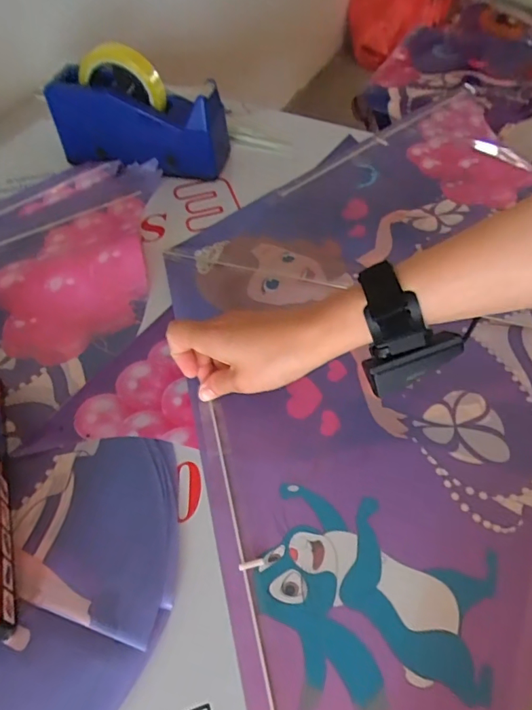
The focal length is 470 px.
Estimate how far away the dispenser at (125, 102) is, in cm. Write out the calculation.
Opposite edges: (44, 97), (226, 118)
Real size ≈ 22.1 cm
Apparent size = √((226 - 44)² + (118 - 97)²) = 183 px
Distance = focal length × real size / apparent size = 470 × 22.1 / 183 = 56.8 cm
